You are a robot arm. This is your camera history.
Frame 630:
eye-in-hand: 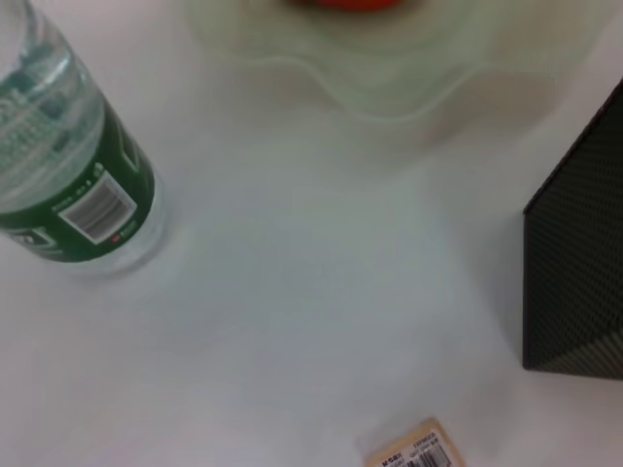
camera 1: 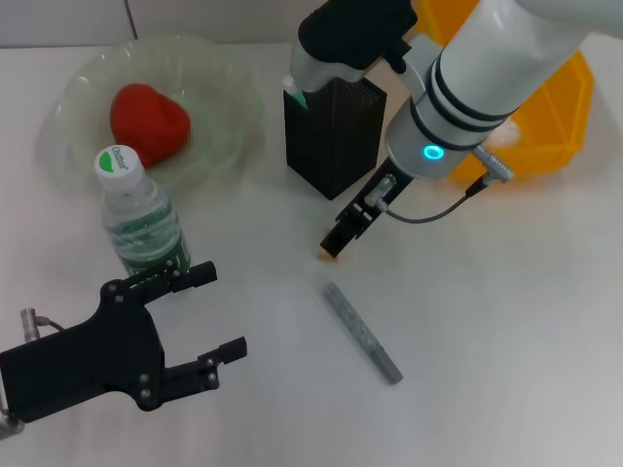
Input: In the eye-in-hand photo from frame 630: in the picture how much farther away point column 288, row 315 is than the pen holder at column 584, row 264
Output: That's about 2.6in.
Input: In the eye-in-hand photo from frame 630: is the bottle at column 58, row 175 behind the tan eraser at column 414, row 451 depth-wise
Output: No.
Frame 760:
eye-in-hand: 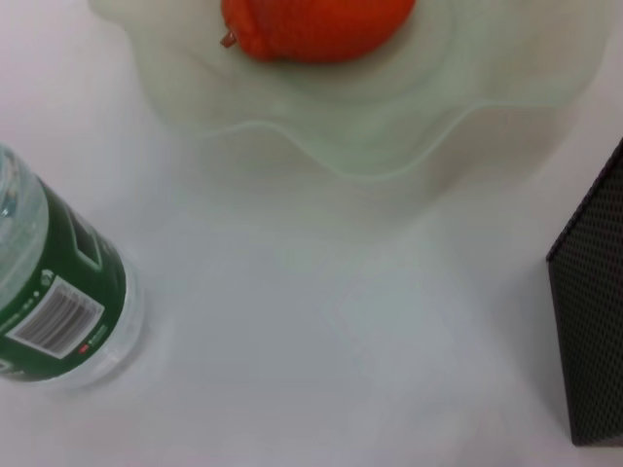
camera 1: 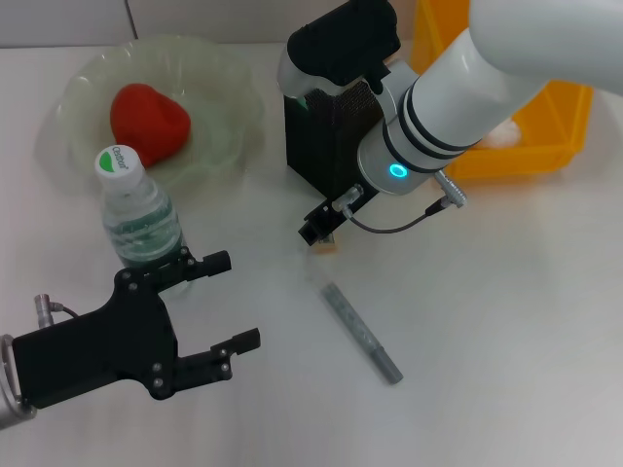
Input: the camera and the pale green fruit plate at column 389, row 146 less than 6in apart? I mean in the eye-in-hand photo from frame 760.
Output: No.
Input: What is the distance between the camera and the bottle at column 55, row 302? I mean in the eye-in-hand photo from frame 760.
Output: Somewhere near 6.7in.
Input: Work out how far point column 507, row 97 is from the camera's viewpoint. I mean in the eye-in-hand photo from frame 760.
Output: Roughly 10.1in from the viewpoint.
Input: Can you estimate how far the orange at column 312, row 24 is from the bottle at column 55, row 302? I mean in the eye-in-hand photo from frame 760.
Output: 5.6in or so.
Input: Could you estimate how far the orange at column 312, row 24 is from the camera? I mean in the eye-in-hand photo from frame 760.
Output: Roughly 9.2in.
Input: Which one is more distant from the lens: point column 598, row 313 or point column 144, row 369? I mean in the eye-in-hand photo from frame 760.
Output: Point column 144, row 369.
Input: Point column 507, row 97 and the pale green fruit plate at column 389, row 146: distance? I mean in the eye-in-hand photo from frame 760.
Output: Roughly 2.2in in a straight line.
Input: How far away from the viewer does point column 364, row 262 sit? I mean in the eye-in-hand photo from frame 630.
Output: Around 9.9in.
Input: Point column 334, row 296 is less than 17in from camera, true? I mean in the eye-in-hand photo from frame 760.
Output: Yes.
